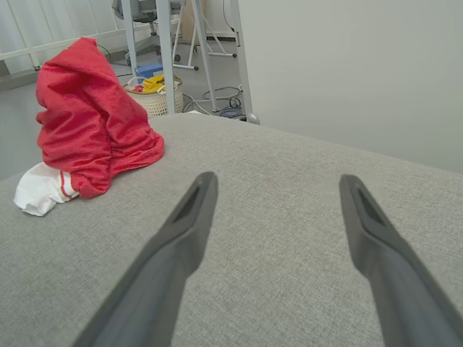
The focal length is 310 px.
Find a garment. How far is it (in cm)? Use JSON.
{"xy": [86, 118], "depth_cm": 36.0}
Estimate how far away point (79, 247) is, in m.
0.279
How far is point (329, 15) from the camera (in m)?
0.571
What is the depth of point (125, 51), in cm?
293.9
